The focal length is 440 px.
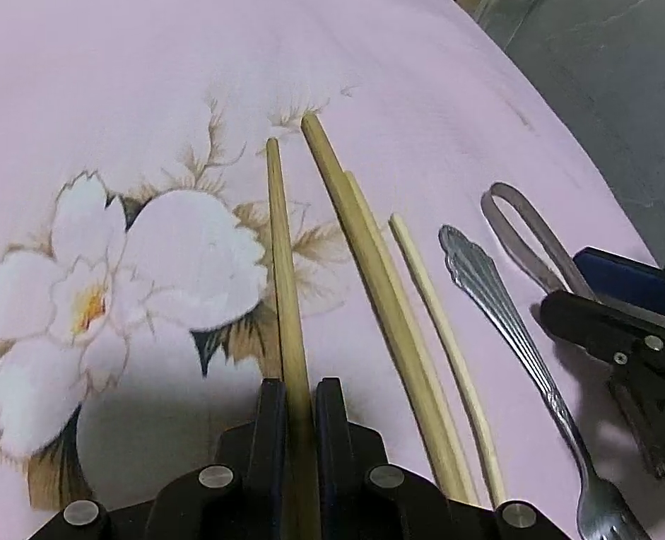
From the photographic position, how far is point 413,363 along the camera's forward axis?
0.137m

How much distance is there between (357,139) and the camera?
0.593 ft

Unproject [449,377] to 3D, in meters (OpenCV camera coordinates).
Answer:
(0.040, 0.036, 0.142)

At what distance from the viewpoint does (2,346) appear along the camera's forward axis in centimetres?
10.2

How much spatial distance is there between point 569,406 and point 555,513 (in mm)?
42

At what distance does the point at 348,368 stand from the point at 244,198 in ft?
0.225

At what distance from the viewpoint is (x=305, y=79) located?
191 millimetres

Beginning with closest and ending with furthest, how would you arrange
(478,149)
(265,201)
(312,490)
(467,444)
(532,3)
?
(312,490) < (467,444) < (265,201) < (478,149) < (532,3)

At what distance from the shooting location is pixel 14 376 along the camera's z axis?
10.0cm

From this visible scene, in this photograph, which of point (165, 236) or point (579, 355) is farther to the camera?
point (579, 355)

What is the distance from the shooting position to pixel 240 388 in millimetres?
120

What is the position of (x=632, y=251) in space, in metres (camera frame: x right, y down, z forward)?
(0.172, -0.012, 0.205)

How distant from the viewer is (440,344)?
0.480ft

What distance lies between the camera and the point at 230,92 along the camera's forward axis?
173 millimetres

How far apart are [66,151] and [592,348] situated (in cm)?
20.9

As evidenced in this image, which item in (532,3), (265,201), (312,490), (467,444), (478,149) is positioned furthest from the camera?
(532,3)

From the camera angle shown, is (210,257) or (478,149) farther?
(478,149)

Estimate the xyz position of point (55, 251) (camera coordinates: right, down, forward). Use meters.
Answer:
(-0.089, -0.007, 0.120)

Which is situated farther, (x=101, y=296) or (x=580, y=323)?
(x=580, y=323)

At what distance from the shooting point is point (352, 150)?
17.7 cm

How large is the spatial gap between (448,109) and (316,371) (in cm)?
15.4

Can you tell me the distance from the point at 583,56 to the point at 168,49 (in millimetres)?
816

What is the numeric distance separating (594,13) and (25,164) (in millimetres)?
902
